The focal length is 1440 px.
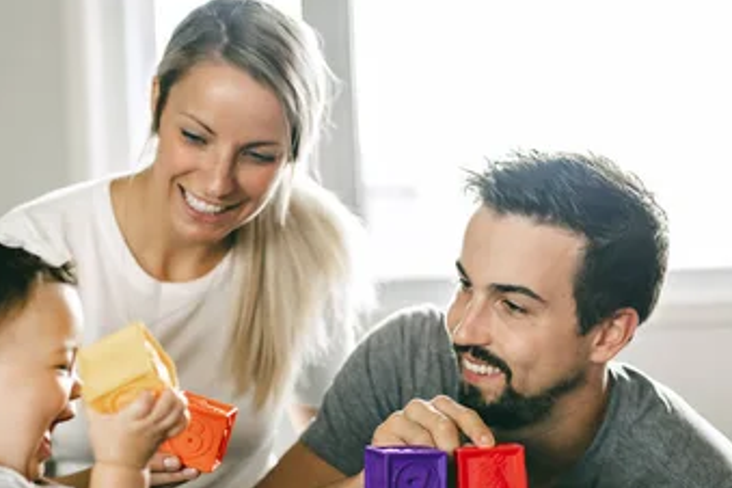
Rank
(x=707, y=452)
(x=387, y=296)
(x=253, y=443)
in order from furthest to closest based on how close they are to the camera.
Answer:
(x=387, y=296) > (x=253, y=443) > (x=707, y=452)

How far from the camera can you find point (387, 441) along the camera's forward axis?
154 centimetres

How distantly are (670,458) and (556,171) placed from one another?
396mm

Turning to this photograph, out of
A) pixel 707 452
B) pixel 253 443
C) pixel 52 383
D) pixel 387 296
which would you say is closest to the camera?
pixel 52 383

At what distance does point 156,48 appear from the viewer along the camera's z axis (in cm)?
387

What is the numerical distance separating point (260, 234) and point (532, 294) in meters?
0.56

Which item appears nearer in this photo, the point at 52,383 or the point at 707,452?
the point at 52,383

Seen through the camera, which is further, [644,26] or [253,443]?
[644,26]

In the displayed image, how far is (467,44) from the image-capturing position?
3.85m

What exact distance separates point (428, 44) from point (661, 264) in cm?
199

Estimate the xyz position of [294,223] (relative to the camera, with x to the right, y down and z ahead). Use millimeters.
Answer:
(-111, -32, 2247)

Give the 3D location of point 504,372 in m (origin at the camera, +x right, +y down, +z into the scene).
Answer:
(0.17, 0.16, 1.80)

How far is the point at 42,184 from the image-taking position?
360cm

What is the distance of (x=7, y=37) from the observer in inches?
143

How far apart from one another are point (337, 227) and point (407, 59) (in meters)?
1.65

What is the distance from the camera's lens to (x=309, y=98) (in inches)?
83.6

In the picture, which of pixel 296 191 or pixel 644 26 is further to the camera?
pixel 644 26

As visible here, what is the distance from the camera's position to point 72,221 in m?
2.15

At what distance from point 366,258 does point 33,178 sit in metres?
1.51

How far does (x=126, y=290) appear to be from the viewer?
2.15 m

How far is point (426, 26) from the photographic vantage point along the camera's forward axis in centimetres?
385

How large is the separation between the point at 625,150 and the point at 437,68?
1.79ft

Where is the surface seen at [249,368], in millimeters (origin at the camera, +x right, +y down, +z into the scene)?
(-177, 188, 2172)
